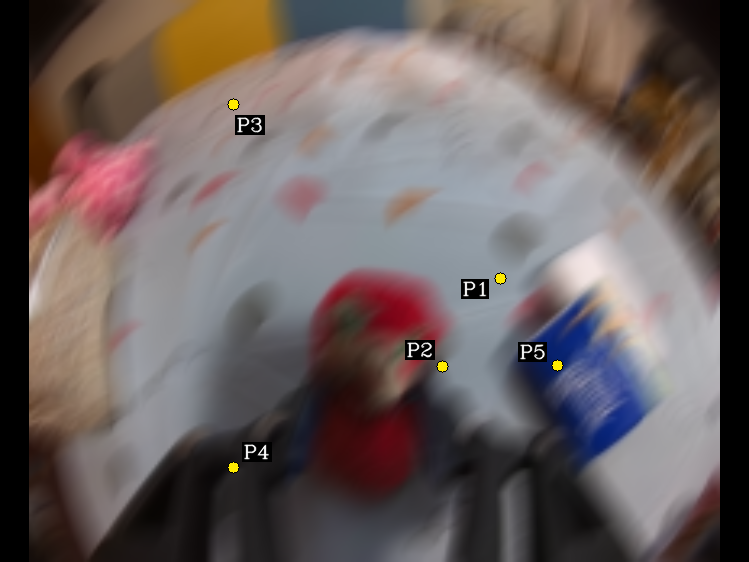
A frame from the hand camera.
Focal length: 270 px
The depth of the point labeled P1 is 0.14m.
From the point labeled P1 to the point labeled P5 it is 0.07m.
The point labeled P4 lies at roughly 0.05m from the camera.
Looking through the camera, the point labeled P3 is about 0.32m away.
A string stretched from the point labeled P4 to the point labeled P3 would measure 0.50m.
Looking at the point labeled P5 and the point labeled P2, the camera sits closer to the point labeled P5.
